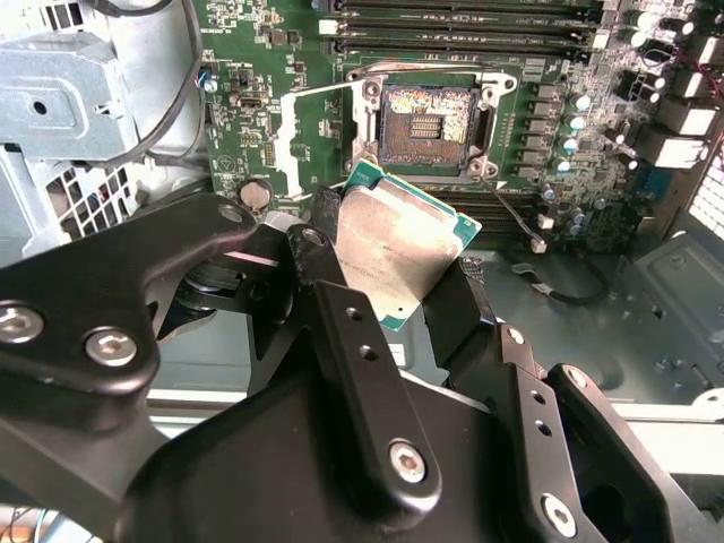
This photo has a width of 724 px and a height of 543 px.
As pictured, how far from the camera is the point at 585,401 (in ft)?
0.323

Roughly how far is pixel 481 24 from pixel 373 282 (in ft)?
0.605

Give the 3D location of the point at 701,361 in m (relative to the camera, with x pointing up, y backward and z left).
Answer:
(-0.047, -0.224, -0.173)

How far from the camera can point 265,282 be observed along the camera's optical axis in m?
0.112

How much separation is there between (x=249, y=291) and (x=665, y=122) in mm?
280

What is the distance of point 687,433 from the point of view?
0.219m

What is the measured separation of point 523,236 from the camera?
0.328 metres

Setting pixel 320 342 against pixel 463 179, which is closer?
pixel 320 342

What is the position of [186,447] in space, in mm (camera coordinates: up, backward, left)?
(-24, -60, 23)

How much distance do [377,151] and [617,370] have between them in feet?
0.634

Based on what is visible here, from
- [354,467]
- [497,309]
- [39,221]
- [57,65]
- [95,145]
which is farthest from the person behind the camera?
[497,309]

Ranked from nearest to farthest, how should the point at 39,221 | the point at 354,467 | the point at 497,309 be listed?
the point at 354,467, the point at 39,221, the point at 497,309

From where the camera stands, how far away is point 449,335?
130 millimetres

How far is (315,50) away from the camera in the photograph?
26.1 centimetres

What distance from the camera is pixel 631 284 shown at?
0.937 ft

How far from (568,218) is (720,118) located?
10.1 centimetres

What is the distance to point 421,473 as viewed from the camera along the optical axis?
0.205ft

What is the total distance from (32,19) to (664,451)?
380 mm

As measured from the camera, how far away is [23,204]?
232mm

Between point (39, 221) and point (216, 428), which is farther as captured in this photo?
point (39, 221)

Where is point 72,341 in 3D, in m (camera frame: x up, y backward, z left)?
(-0.010, -0.062, 0.040)

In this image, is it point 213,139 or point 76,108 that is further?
point 213,139

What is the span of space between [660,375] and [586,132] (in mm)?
153
